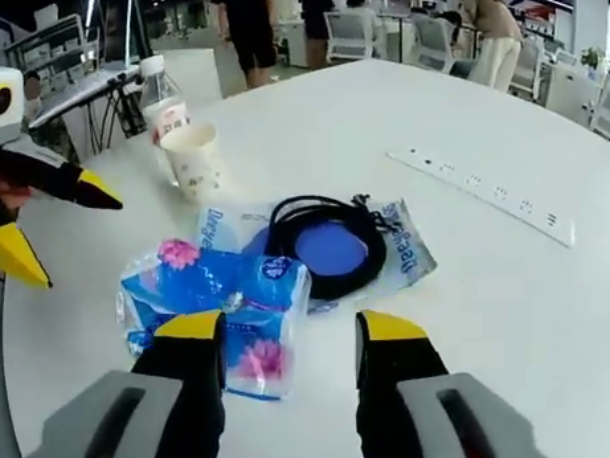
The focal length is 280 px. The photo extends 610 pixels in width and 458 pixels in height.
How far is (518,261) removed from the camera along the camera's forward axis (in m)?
0.222

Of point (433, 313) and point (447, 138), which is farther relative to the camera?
point (447, 138)

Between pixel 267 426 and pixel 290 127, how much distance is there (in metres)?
0.439

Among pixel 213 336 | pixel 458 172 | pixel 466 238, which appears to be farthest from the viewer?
pixel 458 172

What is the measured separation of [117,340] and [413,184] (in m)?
0.359

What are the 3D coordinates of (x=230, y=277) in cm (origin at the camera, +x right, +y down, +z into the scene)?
(-5.4, 3.7, 20.0)

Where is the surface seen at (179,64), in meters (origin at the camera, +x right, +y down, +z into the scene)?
(-0.863, -1.114, 1.530)

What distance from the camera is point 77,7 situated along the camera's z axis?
2.147 m

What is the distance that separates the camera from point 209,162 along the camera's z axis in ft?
0.926

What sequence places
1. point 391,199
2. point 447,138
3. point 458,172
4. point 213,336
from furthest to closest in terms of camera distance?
point 447,138, point 458,172, point 391,199, point 213,336

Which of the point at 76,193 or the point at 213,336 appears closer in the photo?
the point at 213,336

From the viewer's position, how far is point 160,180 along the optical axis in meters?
0.368

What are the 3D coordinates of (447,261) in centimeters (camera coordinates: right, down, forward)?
(13.4, 3.4, 23.8)

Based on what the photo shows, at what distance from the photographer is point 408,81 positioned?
657mm

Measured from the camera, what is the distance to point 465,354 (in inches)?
6.78

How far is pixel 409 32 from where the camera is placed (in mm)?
2725

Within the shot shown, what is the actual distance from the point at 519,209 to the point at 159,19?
5.606 m

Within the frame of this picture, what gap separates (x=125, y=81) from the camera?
413 millimetres

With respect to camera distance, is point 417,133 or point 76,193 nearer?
point 76,193

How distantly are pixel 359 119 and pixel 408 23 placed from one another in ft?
11.162

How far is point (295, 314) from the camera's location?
0.178 metres

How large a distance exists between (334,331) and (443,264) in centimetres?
11.9

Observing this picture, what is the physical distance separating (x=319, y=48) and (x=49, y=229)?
11.798 ft
